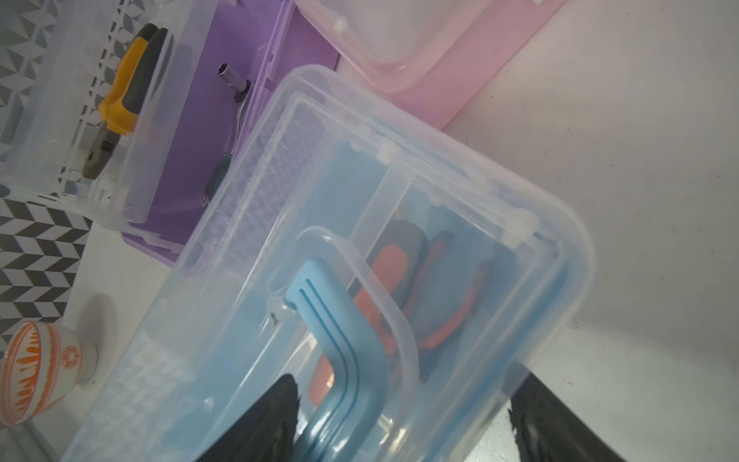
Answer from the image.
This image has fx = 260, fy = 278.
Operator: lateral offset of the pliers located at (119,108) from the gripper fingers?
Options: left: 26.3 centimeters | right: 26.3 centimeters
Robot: left: 26.3 centimeters
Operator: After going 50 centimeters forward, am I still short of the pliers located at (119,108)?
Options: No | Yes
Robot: No
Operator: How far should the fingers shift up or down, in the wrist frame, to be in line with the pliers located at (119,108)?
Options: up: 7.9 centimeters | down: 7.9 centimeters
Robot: up: 7.9 centimeters
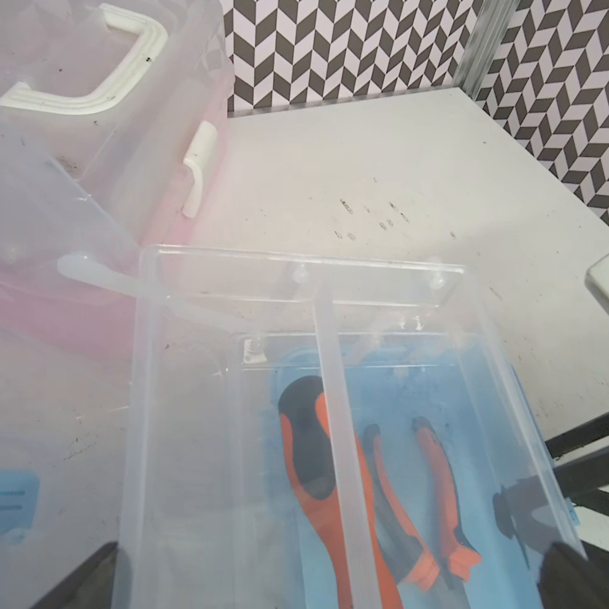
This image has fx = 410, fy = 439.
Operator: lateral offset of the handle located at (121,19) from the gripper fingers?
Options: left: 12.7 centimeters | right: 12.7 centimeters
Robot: left: 12.7 centimeters
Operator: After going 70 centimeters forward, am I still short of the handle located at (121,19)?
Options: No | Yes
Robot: No
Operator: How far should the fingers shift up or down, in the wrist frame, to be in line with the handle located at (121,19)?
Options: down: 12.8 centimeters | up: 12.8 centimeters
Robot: up: 12.8 centimeters
